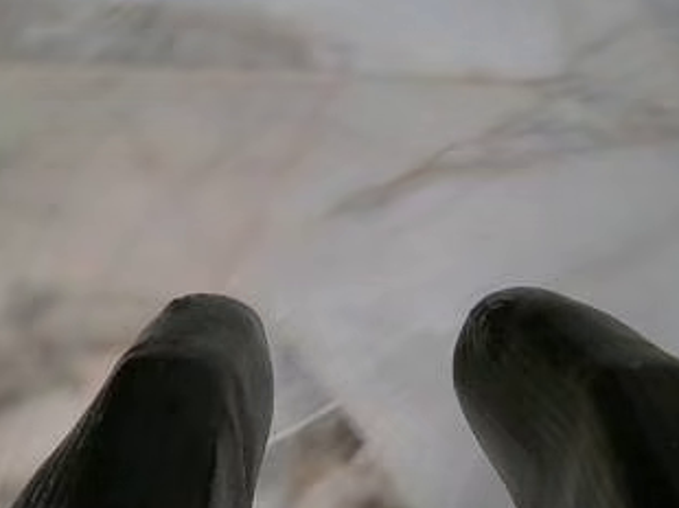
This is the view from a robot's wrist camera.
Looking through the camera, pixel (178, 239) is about 70.4 centimetres away.
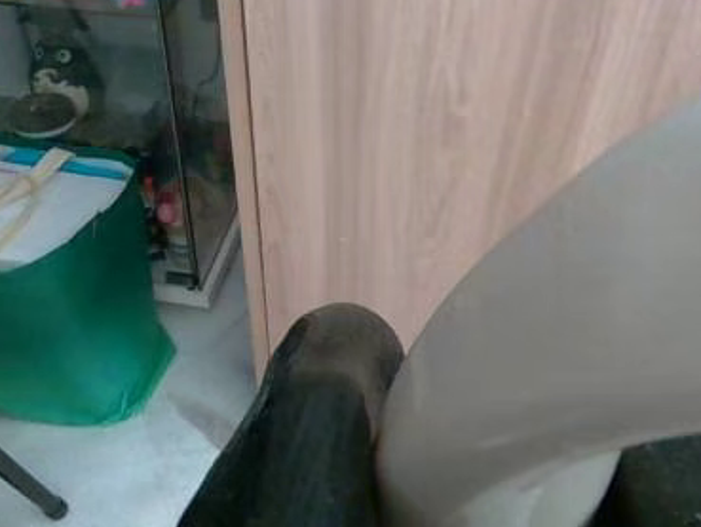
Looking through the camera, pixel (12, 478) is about 73.9 centimetres away.
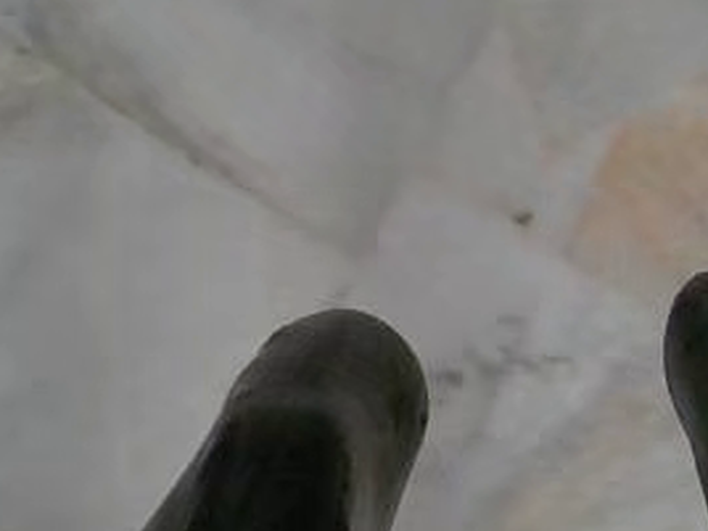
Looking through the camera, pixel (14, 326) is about 68.9 centimetres away.
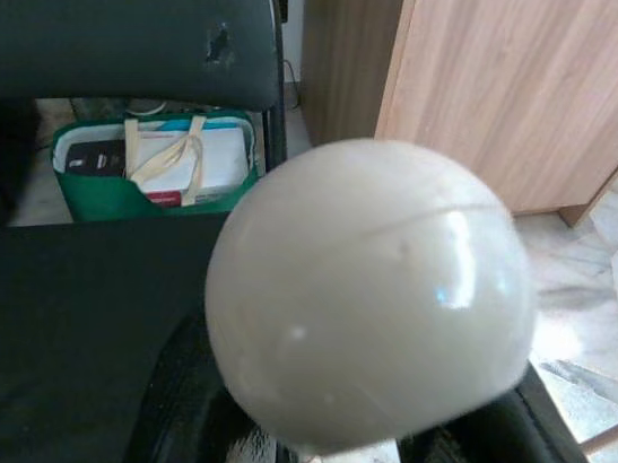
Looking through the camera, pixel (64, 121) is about 119.0 centimetres away.
